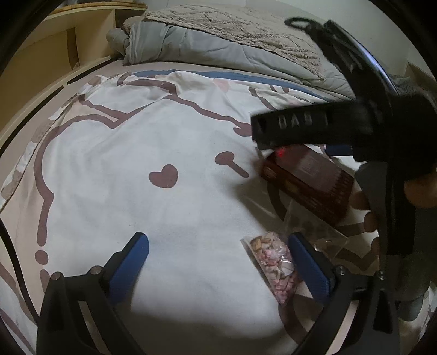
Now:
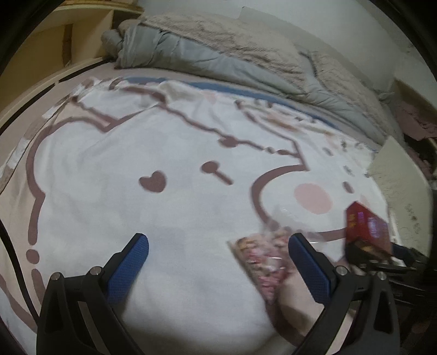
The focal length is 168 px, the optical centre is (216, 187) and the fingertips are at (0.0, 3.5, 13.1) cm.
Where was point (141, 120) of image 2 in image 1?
[151, 112]
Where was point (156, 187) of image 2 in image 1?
[166, 183]
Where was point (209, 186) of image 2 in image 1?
[223, 179]
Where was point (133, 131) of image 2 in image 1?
[142, 125]
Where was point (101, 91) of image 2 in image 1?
[108, 88]
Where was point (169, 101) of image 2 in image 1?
[180, 92]
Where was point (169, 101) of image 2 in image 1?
[179, 92]
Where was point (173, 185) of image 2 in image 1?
[184, 180]
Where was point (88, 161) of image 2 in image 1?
[96, 159]
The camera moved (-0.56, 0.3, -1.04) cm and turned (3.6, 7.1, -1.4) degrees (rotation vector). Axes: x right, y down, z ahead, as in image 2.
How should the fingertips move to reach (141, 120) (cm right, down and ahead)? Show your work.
Same point in image 1: (151, 112)
Lens distortion: too large to triangulate
Depth: about 18.4 cm
Right of the camera: about -9.4 cm
Down from the camera: about -8.4 cm
From the fingertips = (right, down, depth) - fingertips = (-9.4, -8.4, 18.4) - (0.0, 3.5, 13.1) = (-9.4, -11.9, 5.3) cm
Between the fingers? no
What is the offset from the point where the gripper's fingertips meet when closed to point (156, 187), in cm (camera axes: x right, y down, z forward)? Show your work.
Same point in image 1: (166, 183)
Lens distortion: too large to triangulate
Depth: about 13.8 cm
Right of the camera: about -5.2 cm
Down from the camera: about 0.0 cm
From the fingertips = (right, down, depth) - fingertips = (-5.2, 0.0, 13.8) - (0.0, 3.5, 13.1) = (-5.2, -3.5, 0.7) cm
Between the fingers? no
